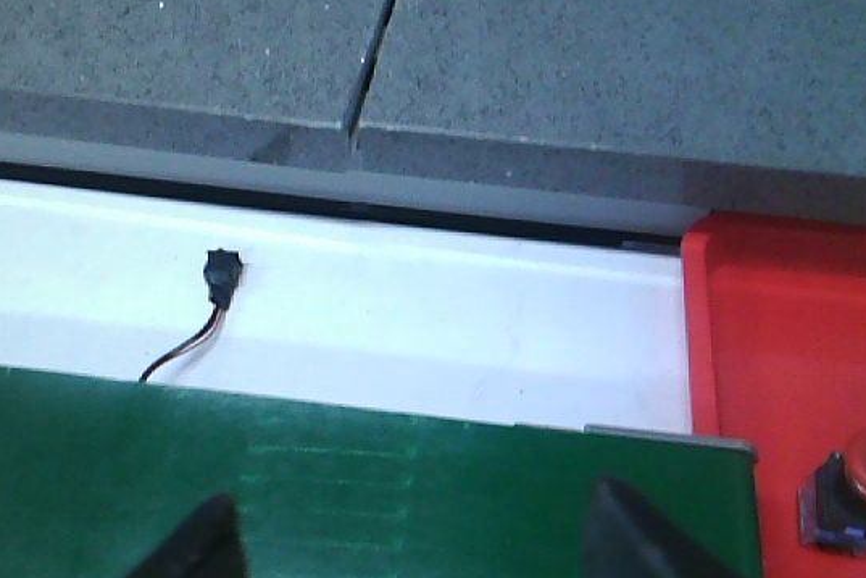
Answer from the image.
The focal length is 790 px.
Out of the red tray at column 797, row 333 and the belt at column 378, row 525, which is closer to the end effector?
belt
